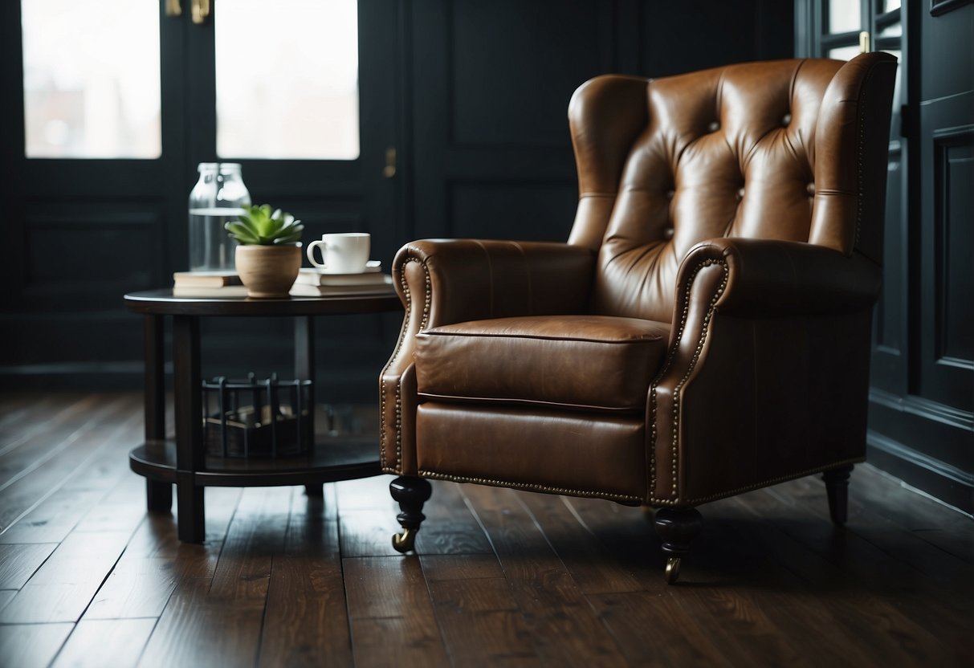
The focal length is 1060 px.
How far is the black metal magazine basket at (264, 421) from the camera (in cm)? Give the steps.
Opposite edges: (202, 416), (313, 416)
Physical size ≈ 24.2 cm
Size in pixels = 313 − 202 = 111 px
Depth = focal length × physical size / size in pixels = 1060 × 24.2 / 111 = 231.1 cm
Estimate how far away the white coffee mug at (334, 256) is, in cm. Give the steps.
Opposite edges: (306, 253), (370, 253)
Physical size ≈ 13.8 cm
Size in pixels = 370 − 306 = 64 px
Depth = focal length × physical size / size in pixels = 1060 × 13.8 / 64 = 228.6 cm
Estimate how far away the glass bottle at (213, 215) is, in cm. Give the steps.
Opposite edges: (220, 162), (220, 271)
Physical size ≈ 25.3 cm
Size in pixels = 271 − 162 = 109 px
Depth = focal length × physical size / size in pixels = 1060 × 25.3 / 109 = 246.0 cm
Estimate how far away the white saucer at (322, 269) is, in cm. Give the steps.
Opposite edges: (301, 269), (381, 266)
Physical size ≈ 17.8 cm
Size in pixels = √((381 − 301)² + (269 − 266)²) = 80 px
Depth = focal length × physical size / size in pixels = 1060 × 17.8 / 80 = 235.8 cm
